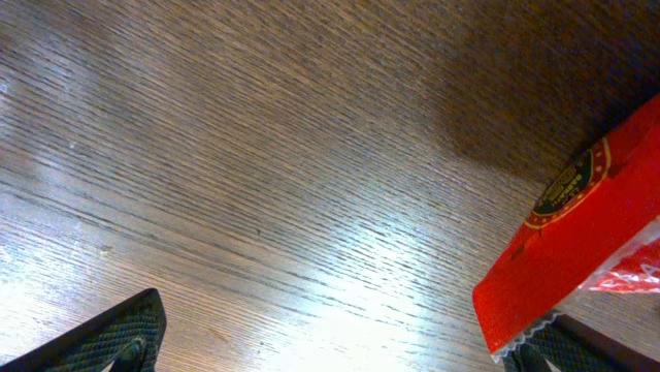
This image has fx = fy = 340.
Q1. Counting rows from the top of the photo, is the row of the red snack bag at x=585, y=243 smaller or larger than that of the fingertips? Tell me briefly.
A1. The row number is smaller for the red snack bag at x=585, y=243.

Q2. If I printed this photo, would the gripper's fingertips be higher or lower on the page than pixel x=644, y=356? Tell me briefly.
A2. In the photo, the gripper's fingertips appear higher than pixel x=644, y=356.

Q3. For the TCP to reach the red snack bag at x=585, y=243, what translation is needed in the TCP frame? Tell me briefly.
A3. That's 6 cm to the right, 3 cm up and 1 cm back.

